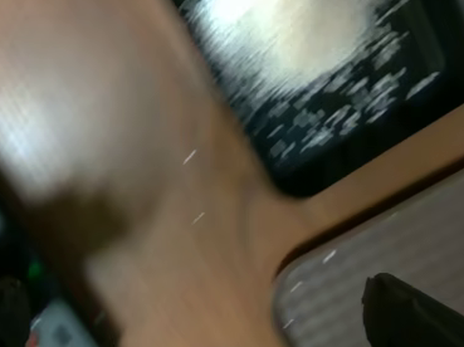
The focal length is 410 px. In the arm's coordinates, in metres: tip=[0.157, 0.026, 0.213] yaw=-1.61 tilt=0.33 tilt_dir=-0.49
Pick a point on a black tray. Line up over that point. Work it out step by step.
Black tray: pixel (320, 131)
Where the gripper would land: (148, 148)
Error right in the picture ≈ 0.136 m
Error up in the picture ≈ 0.014 m
Picture right, in the arm's axes = (cos(yaw), sin(yaw)) = (cos(-1.61), sin(-1.61)) = (-0.039, -0.999)
Picture up, in the arm's axes = (-sin(yaw), cos(yaw)) = (0.999, -0.039)
Move = error right * picture right + error up * picture up = 0.136 * (-0.039, -0.999) + 0.014 * (0.999, -0.039) = (0.009, -0.136) m
New position = tip + move = (0.157, 0.026) + (0.009, -0.136) = (0.166, -0.110) m
Length of the move = sqrt(0.009^2 + (-0.136)^2) = 0.136 m
Lined up before moving (within 0.02 m)? 0.136 >= 0.02, so no
